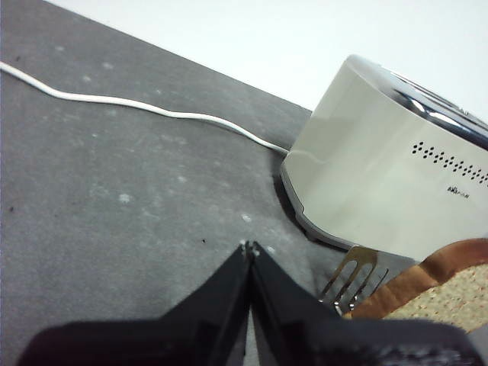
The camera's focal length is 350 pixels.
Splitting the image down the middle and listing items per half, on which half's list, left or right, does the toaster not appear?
Left.
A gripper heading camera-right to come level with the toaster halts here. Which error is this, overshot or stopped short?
Stopped short.
